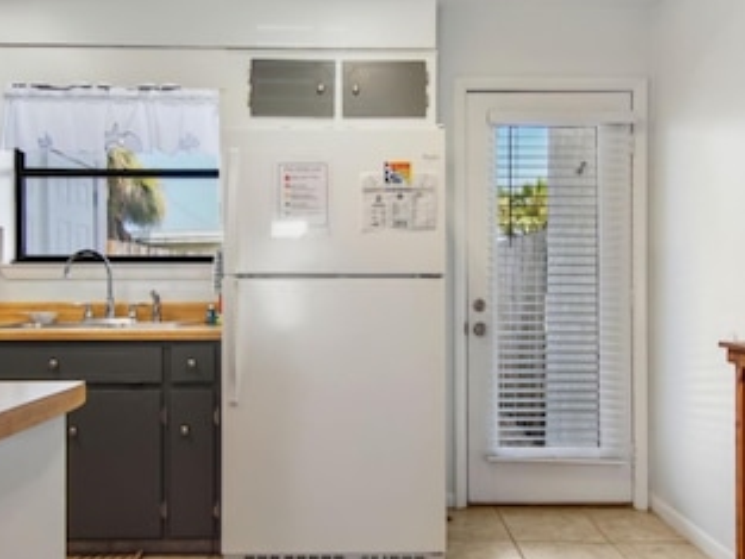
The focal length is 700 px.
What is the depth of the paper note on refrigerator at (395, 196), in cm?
274.2
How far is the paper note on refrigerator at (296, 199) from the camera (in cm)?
273.2
